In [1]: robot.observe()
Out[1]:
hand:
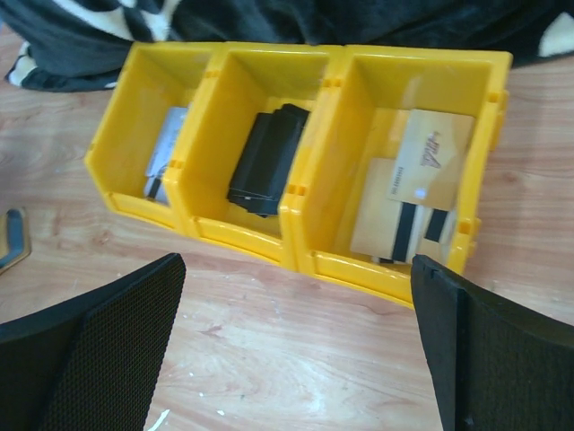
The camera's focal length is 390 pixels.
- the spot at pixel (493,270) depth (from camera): 280 mm
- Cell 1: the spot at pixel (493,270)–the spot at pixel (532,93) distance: 149 mm
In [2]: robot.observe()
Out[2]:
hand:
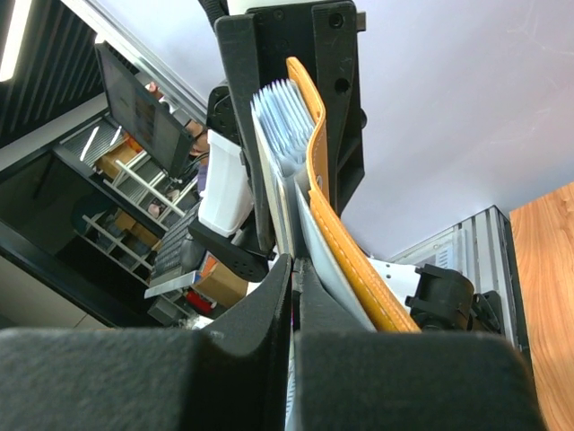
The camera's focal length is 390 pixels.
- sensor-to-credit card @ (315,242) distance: 121 mm
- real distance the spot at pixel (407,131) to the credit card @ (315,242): 607 mm
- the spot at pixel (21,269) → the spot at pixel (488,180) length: 4189 mm
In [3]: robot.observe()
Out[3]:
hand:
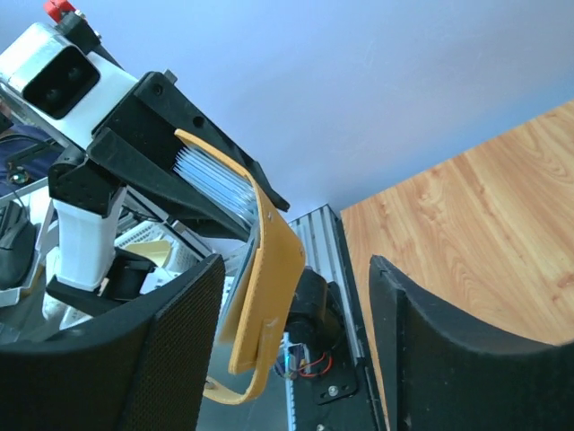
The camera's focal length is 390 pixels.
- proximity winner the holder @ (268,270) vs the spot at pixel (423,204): The holder @ (268,270)
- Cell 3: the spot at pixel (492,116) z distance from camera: 711 mm
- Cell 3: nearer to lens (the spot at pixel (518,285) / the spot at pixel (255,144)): The spot at pixel (518,285)
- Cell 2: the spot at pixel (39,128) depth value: 4155 mm
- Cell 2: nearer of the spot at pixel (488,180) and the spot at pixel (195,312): The spot at pixel (488,180)
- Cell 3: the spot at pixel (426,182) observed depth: 721 mm
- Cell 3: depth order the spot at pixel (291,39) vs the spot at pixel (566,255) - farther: The spot at pixel (291,39)
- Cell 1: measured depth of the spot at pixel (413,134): 324 mm
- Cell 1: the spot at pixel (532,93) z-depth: 299 mm
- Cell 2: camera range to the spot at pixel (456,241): 719 mm
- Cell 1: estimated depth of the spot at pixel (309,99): 381 mm
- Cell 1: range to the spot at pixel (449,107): 308 mm
